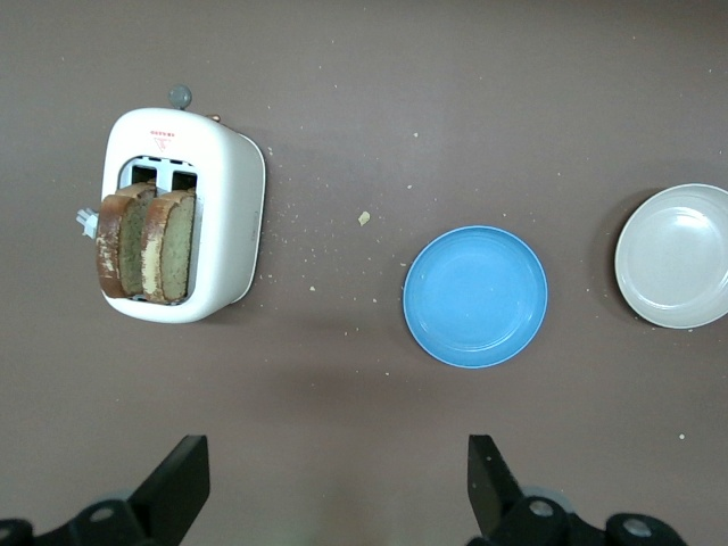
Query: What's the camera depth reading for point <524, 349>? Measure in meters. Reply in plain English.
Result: Relative to the camera, point <524, 349> sits at a depth of 0.640 m.
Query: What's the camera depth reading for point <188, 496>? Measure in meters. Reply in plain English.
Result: Relative to the camera, point <188, 496> sits at a depth of 0.134 m.
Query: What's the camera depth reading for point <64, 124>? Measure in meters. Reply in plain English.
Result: Relative to the camera, point <64, 124> sits at a depth of 0.593 m.
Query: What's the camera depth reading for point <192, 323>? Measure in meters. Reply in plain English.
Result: Relative to the camera, point <192, 323> sits at a depth of 0.633 m.
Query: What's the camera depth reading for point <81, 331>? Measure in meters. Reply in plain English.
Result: Relative to the camera, point <81, 331> sits at a depth of 0.635 m.
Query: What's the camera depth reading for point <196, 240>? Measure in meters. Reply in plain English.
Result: Relative to the camera, point <196, 240> sits at a depth of 0.456 m.
